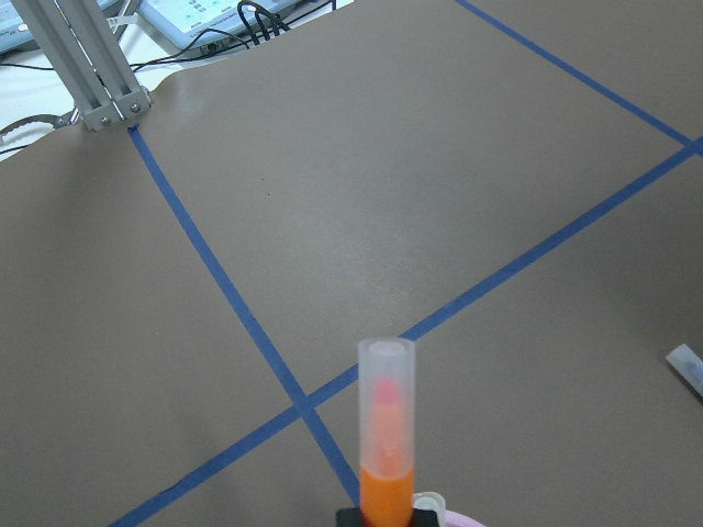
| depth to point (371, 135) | 488 millimeters |
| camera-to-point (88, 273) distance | 429 millimeters |
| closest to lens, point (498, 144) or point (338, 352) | point (338, 352) |
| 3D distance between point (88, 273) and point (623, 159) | 467 millimeters |
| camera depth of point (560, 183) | 432 millimeters |
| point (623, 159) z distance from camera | 440 millimeters |
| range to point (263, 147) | 493 millimeters |
